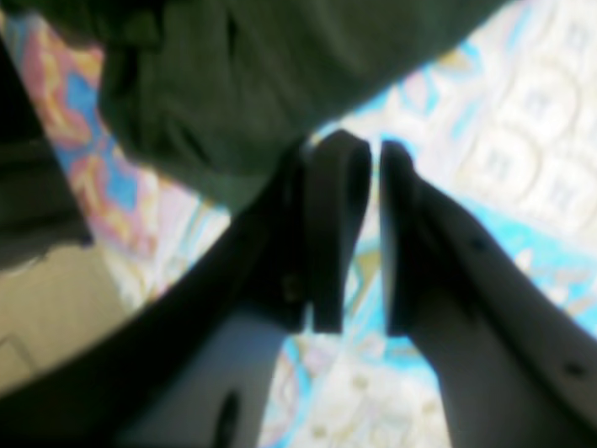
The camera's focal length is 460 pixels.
[request] The T-shirt near 319,3 vs pixel 197,280, which is nearer the lens?
[reply] pixel 197,280
[request] Pixel 300,72 vs pixel 513,343, which is nearer the lens?
[reply] pixel 513,343
[request] Pixel 326,410 vs pixel 411,125, which is nearer the lens?
[reply] pixel 411,125
[request] Quick one: depth of pixel 162,324?
[reply] 6.6 cm
[request] What's the distance to pixel 462,391 from the camera position?
[reply] 7.5 cm
